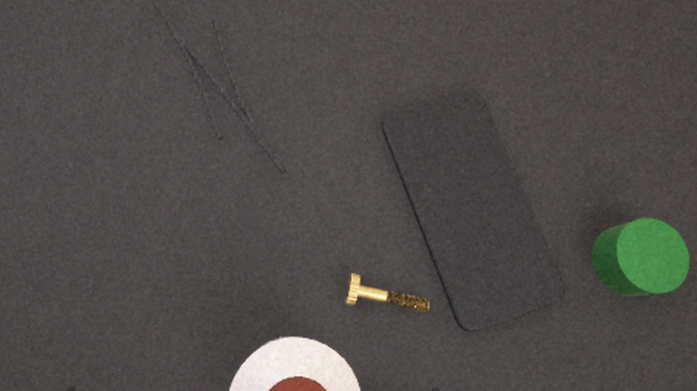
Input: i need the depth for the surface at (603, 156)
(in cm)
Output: Approximately 37.5 cm
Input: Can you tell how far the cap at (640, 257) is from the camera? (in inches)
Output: Approximately 13.0 in
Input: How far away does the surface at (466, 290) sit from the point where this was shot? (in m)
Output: Approximately 0.329 m
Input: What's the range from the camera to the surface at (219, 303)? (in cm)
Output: Approximately 31.4 cm
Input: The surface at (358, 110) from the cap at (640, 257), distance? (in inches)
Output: Approximately 7.9 in
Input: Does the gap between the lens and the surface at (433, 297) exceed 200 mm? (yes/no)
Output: Yes
